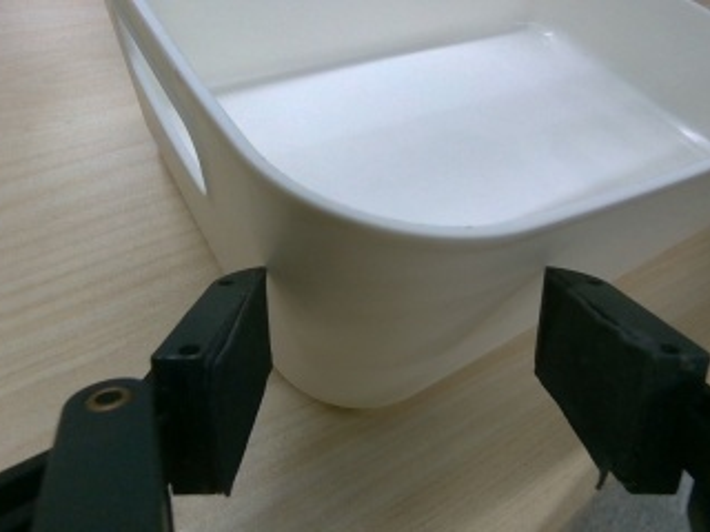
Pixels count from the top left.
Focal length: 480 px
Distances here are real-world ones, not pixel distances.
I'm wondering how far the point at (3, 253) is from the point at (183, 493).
14.5 cm

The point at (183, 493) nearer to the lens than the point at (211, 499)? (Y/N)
Y

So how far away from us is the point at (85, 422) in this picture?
6.2 cm

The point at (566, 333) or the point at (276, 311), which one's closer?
the point at (566, 333)

